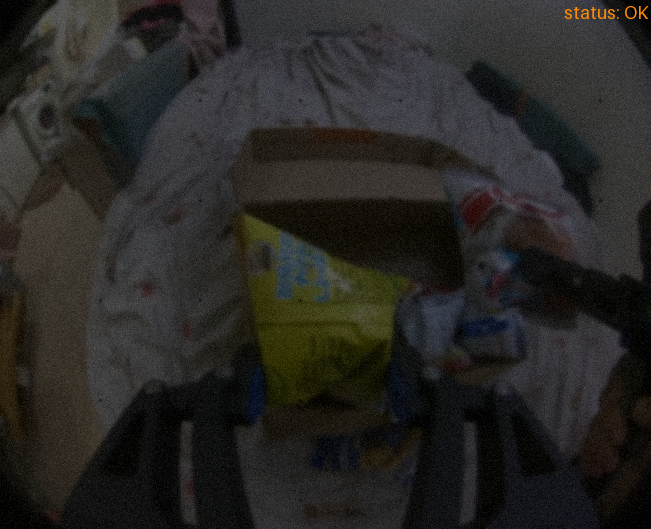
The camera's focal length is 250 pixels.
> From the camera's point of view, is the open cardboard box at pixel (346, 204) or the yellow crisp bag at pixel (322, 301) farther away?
open cardboard box
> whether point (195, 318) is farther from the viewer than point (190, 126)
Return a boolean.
false
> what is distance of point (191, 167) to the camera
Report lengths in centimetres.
37.1
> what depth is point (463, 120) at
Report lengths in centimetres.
62.0
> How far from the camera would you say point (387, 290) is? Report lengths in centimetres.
10.0
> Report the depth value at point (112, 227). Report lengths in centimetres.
30.0
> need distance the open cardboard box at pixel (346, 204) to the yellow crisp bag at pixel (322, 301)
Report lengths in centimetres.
13.3
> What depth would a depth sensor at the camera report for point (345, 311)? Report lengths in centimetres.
8.6
